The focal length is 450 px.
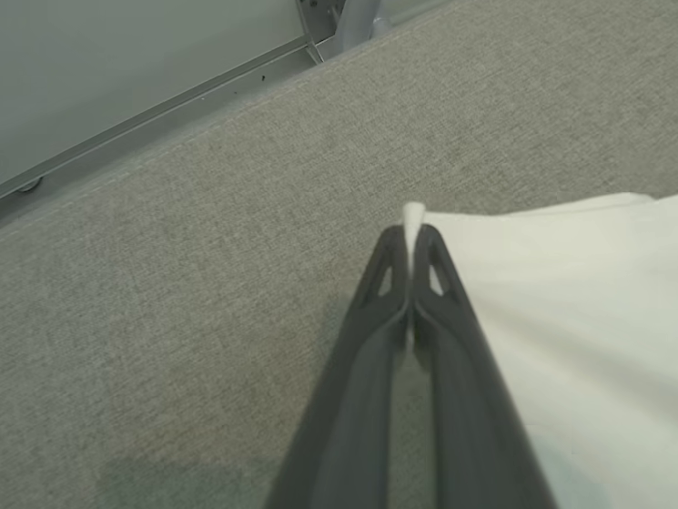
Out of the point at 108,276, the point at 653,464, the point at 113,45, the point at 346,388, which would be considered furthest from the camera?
the point at 113,45

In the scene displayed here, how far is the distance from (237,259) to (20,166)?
44.5cm

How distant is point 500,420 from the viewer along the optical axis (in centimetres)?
6.2

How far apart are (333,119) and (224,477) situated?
0.450ft

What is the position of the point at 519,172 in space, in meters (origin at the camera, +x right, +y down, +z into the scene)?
(0.071, -0.032, 0.167)

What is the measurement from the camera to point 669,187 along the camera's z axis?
0.16 m

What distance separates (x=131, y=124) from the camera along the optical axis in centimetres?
50.3

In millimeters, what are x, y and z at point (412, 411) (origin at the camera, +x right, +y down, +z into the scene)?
(24, 50, 146)

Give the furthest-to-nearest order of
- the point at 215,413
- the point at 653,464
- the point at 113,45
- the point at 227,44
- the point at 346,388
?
the point at 227,44
the point at 113,45
the point at 215,413
the point at 653,464
the point at 346,388

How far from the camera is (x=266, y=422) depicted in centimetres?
15.2

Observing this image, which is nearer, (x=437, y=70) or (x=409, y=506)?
(x=409, y=506)

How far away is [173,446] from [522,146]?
6.47 inches

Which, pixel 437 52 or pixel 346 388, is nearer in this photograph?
pixel 346 388

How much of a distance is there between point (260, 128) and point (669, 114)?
6.85 inches

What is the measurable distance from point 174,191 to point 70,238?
4.3 centimetres

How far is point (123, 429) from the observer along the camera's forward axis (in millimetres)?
157

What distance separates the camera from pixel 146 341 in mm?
166

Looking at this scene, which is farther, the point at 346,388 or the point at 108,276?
the point at 108,276

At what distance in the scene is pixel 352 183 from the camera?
0.577 feet

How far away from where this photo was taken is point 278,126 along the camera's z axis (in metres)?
0.19

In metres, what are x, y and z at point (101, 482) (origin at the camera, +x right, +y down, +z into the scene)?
(-0.074, 0.071, 0.153)

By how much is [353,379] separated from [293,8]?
48.8cm

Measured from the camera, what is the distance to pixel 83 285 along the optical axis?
17.8 cm
